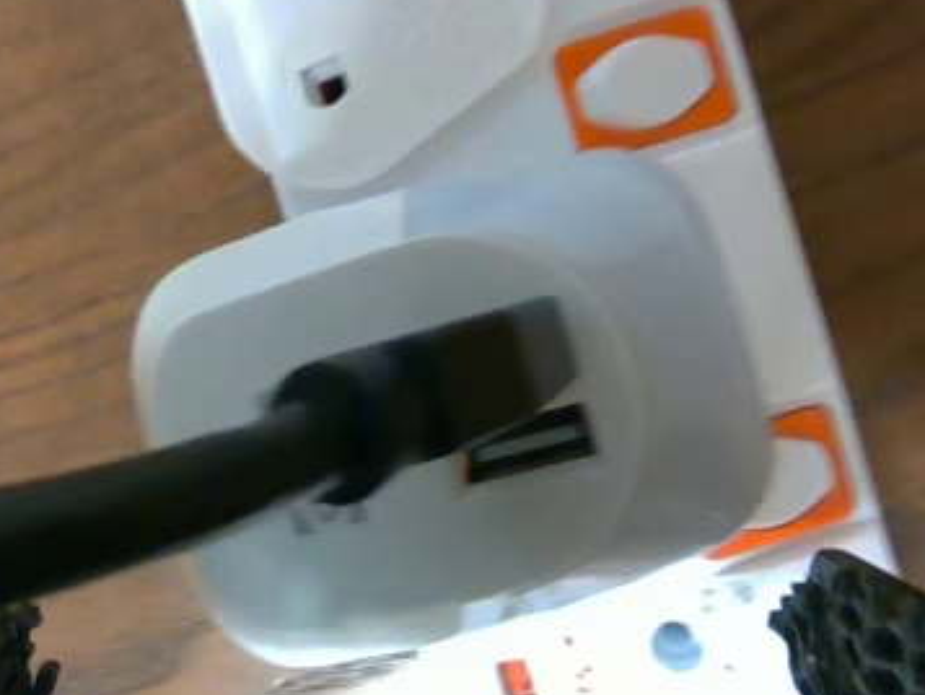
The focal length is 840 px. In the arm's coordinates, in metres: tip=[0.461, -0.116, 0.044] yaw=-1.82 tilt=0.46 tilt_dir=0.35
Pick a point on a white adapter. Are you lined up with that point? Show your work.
White adapter: pixel (351, 582)
Spot straight below the gripper: (378, 652)
Error right in the image ≈ -0.001 m
Error up in the image ≈ 0.010 m
Image right, in the arm's axes = (cos(yaw), sin(yaw)) = (cos(-1.82), sin(-1.82)) = (-0.247, -0.969)
Image up, in the arm's axes = (-sin(yaw), cos(yaw)) = (0.969, -0.247)
Move = error right × image right + error up × image up = -0.001 × (-0.247, -0.969) + 0.010 × (0.969, -0.247) = (0.010, -0.002) m
Goal = tip + move = (0.461, -0.116) + (0.010, -0.002) = (0.471, -0.118) m
Length of the move = √(0.010² + (-0.002)²) = 0.010 m
Lined up (within 0.02 m)? 0.010 < 0.02, so yes
